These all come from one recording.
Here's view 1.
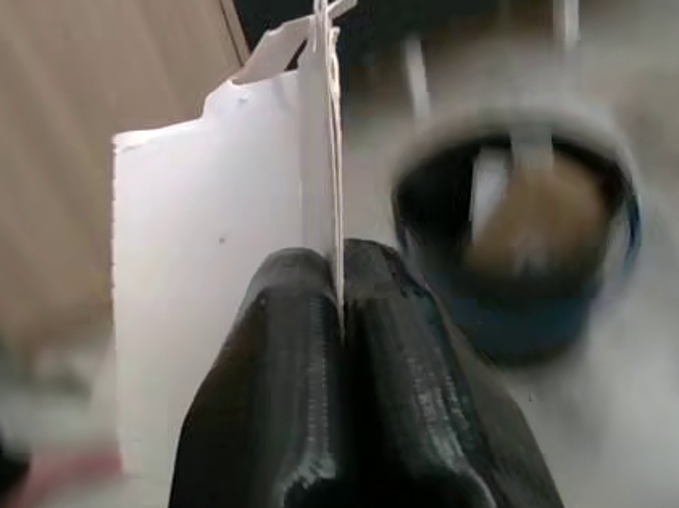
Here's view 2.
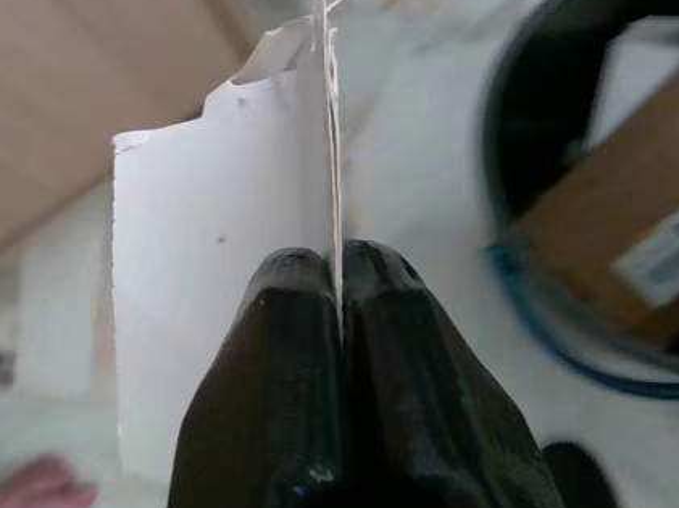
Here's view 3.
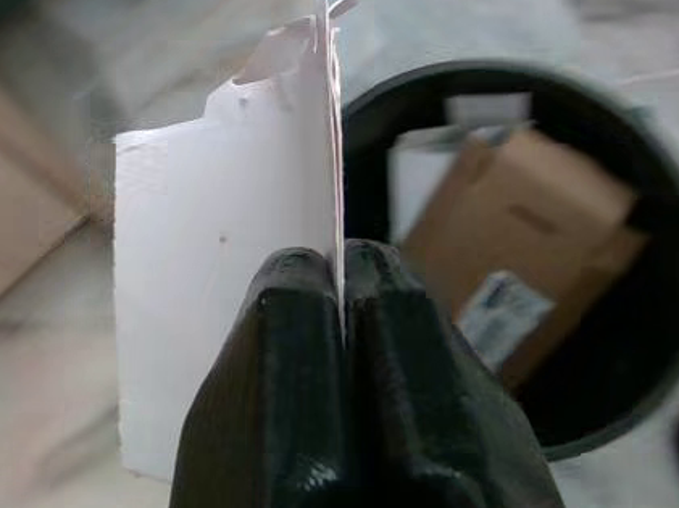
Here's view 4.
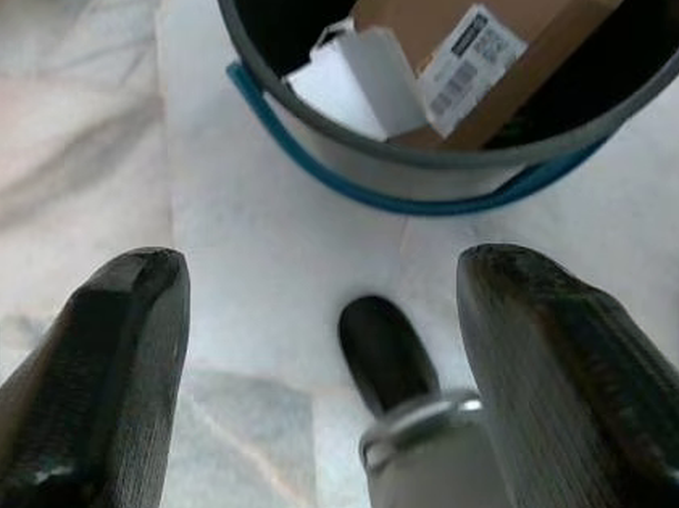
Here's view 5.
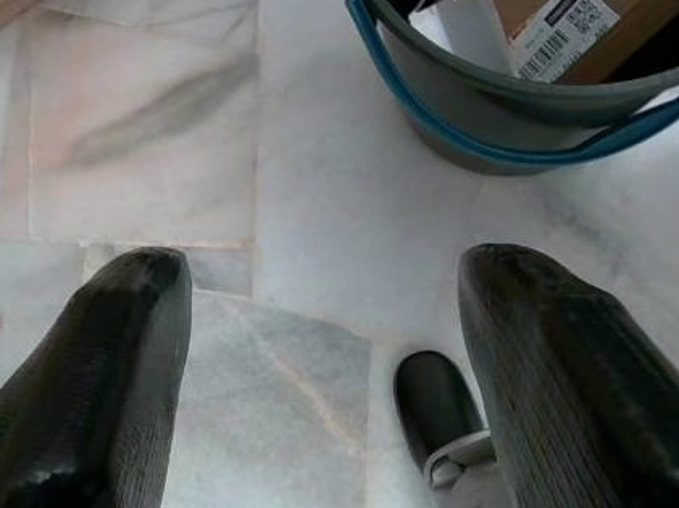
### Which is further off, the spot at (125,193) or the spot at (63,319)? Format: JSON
{"result": "spot at (125,193)"}

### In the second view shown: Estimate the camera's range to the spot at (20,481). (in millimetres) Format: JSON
{"result_mm": 751}

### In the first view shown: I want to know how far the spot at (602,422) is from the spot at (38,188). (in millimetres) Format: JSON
{"result_mm": 888}

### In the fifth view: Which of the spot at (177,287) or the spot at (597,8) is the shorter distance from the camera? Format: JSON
{"result": "spot at (177,287)"}

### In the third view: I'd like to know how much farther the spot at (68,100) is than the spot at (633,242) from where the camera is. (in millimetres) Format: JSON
{"result_mm": 335}

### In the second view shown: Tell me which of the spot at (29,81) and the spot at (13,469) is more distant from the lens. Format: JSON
{"result": "spot at (13,469)"}

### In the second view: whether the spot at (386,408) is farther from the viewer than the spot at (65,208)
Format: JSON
{"result": false}

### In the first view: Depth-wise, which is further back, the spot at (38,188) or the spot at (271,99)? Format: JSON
{"result": "spot at (38,188)"}

